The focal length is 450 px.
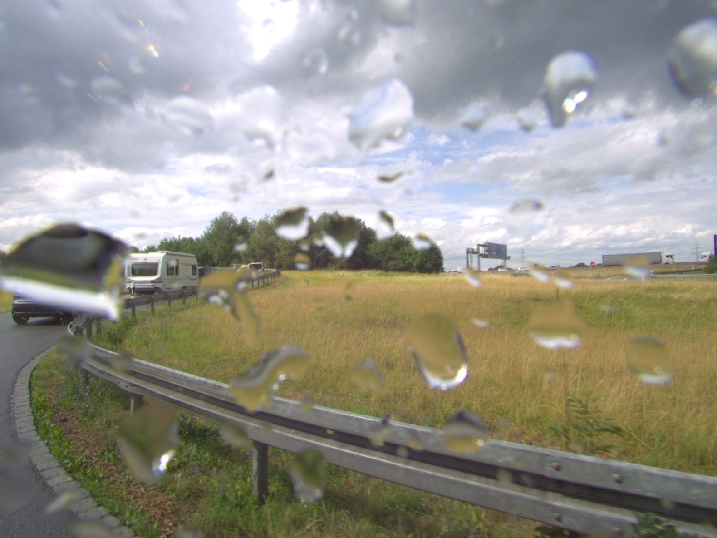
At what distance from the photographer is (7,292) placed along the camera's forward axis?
91.9ft

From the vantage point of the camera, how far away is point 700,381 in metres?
7.17

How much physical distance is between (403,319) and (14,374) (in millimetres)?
13680

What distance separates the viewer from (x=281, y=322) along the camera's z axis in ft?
50.5

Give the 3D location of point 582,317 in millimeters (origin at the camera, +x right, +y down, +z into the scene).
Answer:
(9774, 2038, 19669)

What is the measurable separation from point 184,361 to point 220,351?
79 centimetres

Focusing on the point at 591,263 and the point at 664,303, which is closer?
the point at 664,303

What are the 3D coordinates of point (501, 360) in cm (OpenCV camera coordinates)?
(280, 173, 880)

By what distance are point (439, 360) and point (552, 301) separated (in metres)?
16.8

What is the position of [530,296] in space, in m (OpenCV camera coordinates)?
(9.90, 1.55, 25.99)

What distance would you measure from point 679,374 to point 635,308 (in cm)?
1533

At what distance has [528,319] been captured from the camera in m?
19.2

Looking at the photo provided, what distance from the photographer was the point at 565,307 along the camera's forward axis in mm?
22285

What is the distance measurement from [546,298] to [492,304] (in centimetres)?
432

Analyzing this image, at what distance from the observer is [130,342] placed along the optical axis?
33.6 feet

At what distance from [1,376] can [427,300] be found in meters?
19.5

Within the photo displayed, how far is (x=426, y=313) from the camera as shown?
804 inches

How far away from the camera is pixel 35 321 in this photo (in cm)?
1408

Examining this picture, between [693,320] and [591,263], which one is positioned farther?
[591,263]

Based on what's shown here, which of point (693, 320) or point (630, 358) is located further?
point (693, 320)

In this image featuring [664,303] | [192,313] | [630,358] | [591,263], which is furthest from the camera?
[591,263]

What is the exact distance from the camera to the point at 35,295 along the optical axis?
13744 mm

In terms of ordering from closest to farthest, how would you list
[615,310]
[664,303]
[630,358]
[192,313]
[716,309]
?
[630,358] → [192,313] → [615,310] → [716,309] → [664,303]
